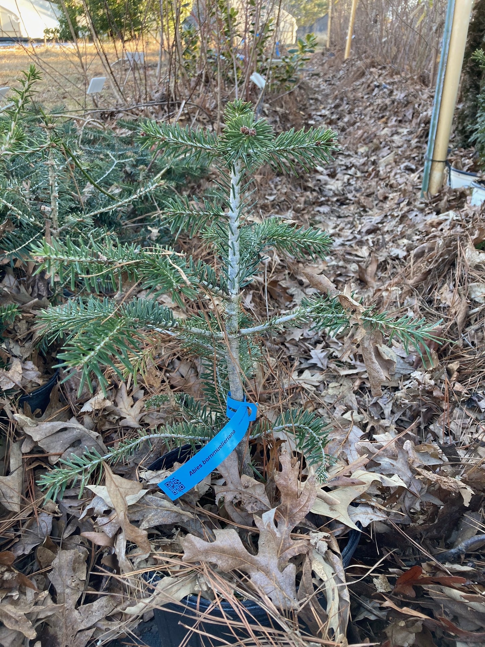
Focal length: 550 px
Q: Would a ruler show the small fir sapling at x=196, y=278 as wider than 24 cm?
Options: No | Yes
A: Yes
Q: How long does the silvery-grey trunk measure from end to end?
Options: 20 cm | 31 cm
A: 31 cm
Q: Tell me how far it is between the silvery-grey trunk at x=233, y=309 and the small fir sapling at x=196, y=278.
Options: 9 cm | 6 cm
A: 6 cm
